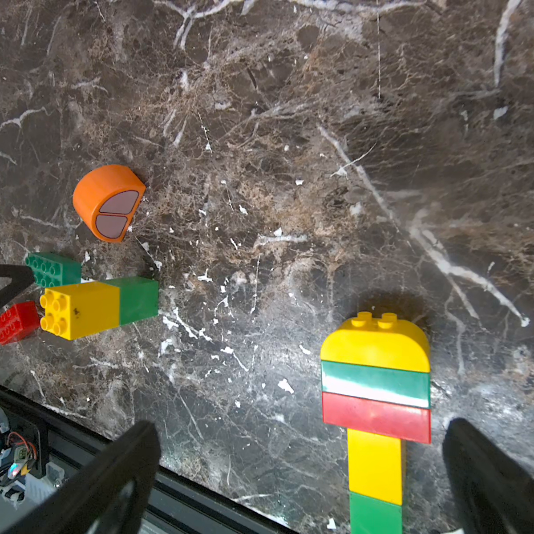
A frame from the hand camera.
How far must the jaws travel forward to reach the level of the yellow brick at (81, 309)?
12.3 cm
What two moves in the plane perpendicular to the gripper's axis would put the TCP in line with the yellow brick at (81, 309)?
left: 16.7 cm, down: 4.0 cm
